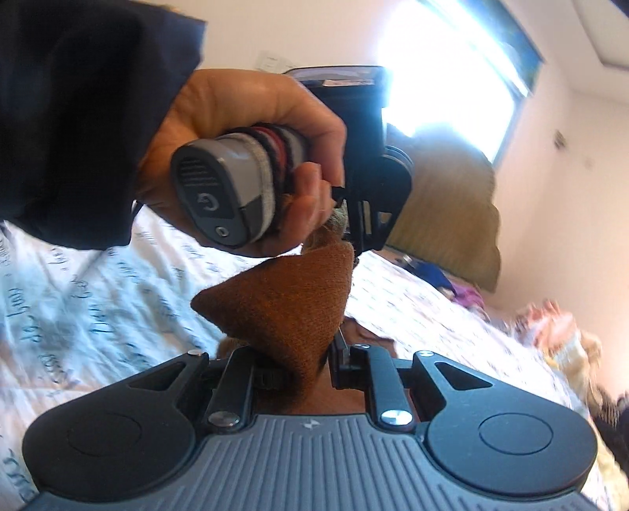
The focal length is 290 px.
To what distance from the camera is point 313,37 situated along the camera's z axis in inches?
38.34

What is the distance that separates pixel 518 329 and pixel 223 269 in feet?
3.790

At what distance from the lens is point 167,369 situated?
2.92 inches

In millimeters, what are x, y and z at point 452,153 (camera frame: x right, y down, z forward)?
(761, -595, 1370)

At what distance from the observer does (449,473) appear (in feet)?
0.130

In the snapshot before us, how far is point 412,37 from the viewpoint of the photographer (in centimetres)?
109.1

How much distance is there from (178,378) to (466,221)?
1848 millimetres

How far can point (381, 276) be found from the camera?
665mm

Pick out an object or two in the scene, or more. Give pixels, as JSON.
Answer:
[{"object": "brown knit garment", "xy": [287, 299]}]

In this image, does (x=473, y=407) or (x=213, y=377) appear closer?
(x=473, y=407)

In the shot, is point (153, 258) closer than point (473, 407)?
No

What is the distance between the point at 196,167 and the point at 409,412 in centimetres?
8.7

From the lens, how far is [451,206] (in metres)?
1.513

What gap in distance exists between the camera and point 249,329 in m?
0.088

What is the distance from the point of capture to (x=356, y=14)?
967mm

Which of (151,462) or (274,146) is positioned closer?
(151,462)

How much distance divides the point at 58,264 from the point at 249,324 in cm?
24.5

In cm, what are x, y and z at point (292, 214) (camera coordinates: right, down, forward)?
(-0.7, -1.8, 10.9)
